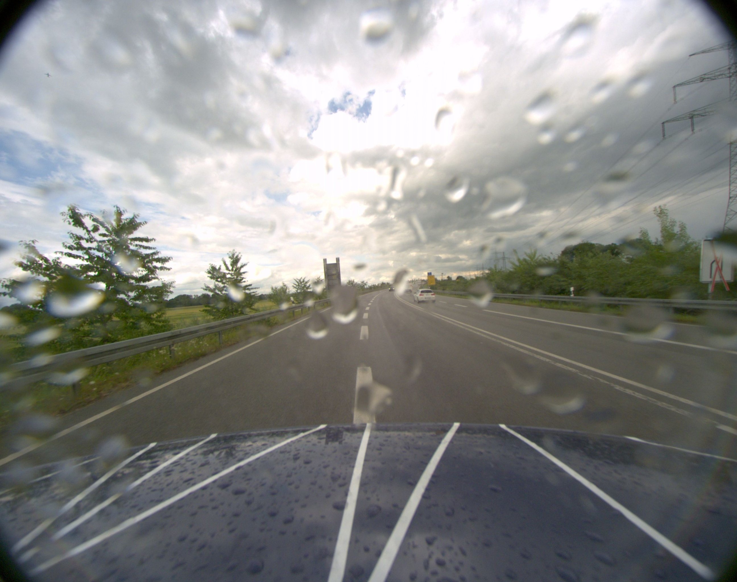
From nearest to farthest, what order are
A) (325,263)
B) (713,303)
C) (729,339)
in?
1. (729,339)
2. (713,303)
3. (325,263)

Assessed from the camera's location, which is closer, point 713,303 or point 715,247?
point 715,247

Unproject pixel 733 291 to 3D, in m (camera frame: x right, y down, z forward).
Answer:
(16.49, -0.13, 11.75)

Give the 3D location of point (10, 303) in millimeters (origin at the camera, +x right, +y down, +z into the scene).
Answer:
(-10539, 297, 7600)

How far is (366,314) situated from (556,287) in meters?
17.4

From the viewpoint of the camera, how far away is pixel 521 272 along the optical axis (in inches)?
1103

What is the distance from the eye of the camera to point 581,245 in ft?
78.1

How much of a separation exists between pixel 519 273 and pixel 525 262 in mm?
2738

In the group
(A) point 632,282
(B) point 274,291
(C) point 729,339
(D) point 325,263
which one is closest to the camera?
(C) point 729,339

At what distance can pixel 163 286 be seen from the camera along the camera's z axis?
12.5 metres

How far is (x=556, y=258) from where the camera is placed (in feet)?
81.8

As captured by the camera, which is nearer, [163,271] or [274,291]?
[163,271]

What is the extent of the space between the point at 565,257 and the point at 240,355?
88.8 feet

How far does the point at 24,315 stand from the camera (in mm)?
9646

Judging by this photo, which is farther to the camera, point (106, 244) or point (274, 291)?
point (274, 291)

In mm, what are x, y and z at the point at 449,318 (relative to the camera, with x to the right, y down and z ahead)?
(4217, 1302, 13685)

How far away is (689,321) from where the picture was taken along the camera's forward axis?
961 cm

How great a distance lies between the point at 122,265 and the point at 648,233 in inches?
1001

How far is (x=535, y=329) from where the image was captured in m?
9.48

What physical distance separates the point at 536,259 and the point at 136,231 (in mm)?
34390

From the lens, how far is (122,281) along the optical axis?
1131 centimetres

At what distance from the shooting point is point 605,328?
369 inches

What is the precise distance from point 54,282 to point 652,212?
27.5m
